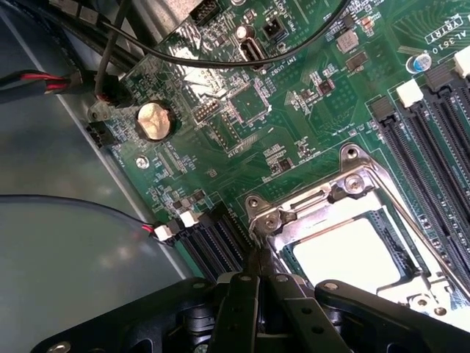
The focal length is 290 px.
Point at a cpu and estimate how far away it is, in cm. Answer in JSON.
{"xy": [350, 250], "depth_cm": 14.4}
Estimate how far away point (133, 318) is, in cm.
8.5
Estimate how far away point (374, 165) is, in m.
0.134
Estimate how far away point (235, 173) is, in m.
0.158
